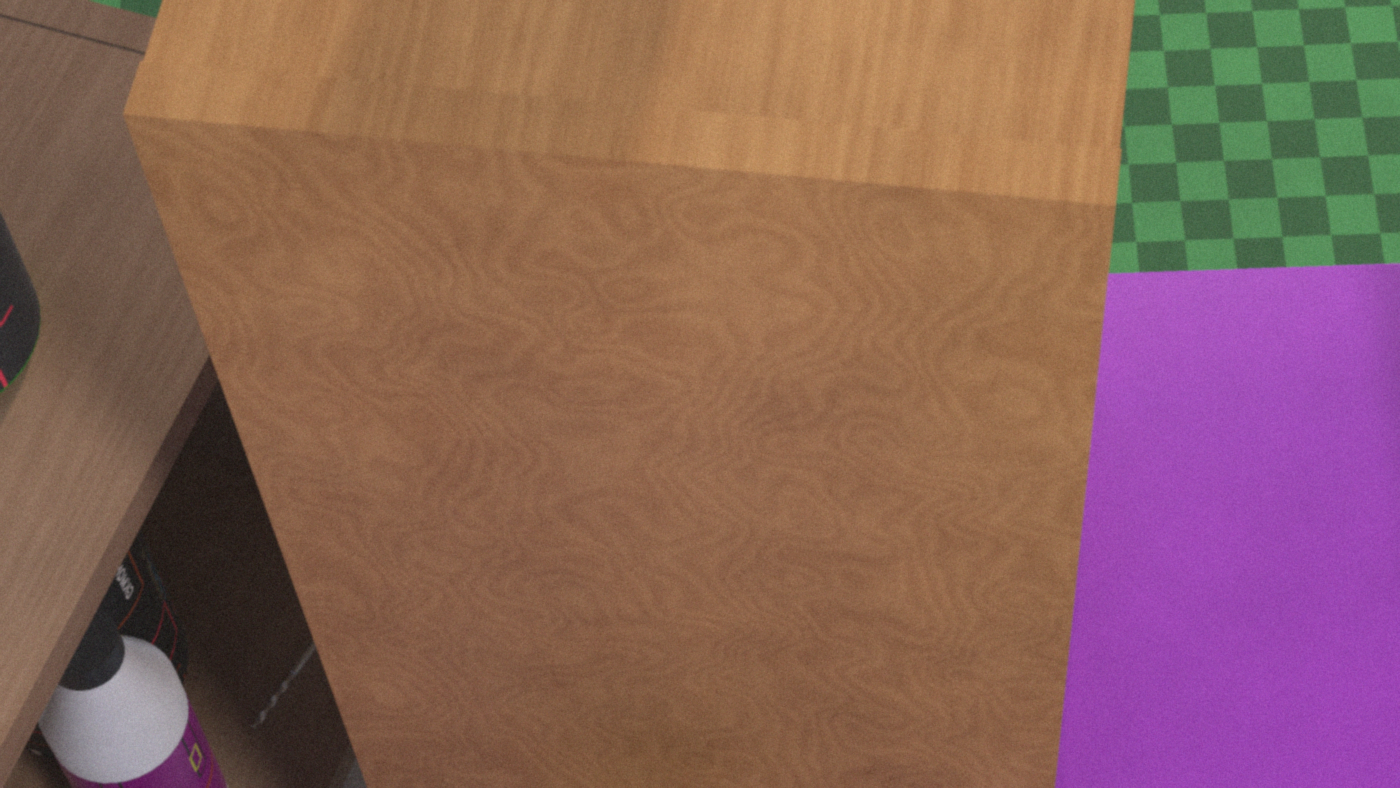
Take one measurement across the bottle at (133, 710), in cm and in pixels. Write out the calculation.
True span ≈ 5.4 cm
Edges: (52, 749), (182, 688)
Apparent span = √((182 - 52)² + (749 - 688)²) = 144 px
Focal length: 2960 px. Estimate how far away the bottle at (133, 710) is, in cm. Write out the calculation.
Depth = focal length × true span / apparent span = 2960 × 5.4 / 144 = 111.0 cm
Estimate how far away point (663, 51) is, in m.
0.695
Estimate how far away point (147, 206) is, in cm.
103.8
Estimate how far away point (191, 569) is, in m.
1.309
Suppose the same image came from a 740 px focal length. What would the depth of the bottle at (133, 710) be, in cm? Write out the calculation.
Depth = focal length × true span / apparent span = 740 × 5.4 / 144 = 27.8 cm
